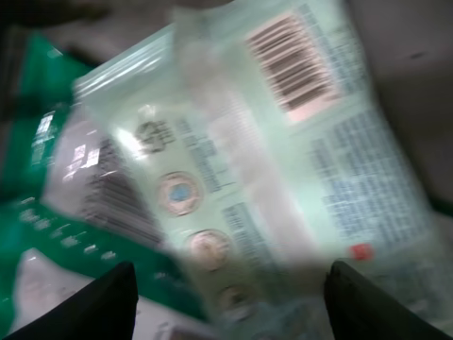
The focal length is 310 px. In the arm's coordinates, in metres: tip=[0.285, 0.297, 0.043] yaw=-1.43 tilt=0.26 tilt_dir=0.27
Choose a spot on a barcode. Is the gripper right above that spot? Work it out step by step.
Barcode: at (281, 45)
Where the gripper would land: (228, 278)
Gap right in the image ~ 0.014 m
Gap up in the image ~ 0.070 m
Image right, in the arm's axes = (cos(yaw), sin(yaw)) = (cos(-1.43), sin(-1.43)) = (0.140, -0.990)
Image up, in the arm's axes = (-sin(yaw), cos(yaw)) = (0.990, 0.140)
Move = gap right * image right + gap up * image up = 0.014 * (0.140, -0.990) + 0.070 * (0.990, 0.140) = (0.071, -0.004) m
Target = tip + move = (0.285, 0.297) + (0.071, -0.004) = (0.356, 0.293) m
Length of the move = sqrt(0.071**2 + (-0.004)**2) = 0.071 m
Lined up (within 0.02 m)? 0.071 >= 0.02, so no
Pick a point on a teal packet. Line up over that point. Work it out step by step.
Teal packet: at (235, 110)
Where the gripper would land: (228, 278)
Gap right in the image ~ 0.001 m
Gap up in the image ~ 0.051 m
Image right, in the arm's axes = (cos(yaw), sin(yaw)) = (cos(-1.43), sin(-1.43)) = (0.140, -0.990)
Image up, in the arm's axes = (-sin(yaw), cos(yaw)) = (0.990, 0.140)
Move = gap right * image right + gap up * image up = 0.001 * (0.140, -0.990) + 0.051 * (0.990, 0.140) = (0.051, 0.006) m
Target = tip + move = (0.285, 0.297) + (0.051, 0.006) = (0.336, 0.303) m
Length of the move = sqrt(0.051**2 + 0.006**2) = 0.051 m
Lined up before the move (within 0.02 m)? 0.051 >= 0.02, so no
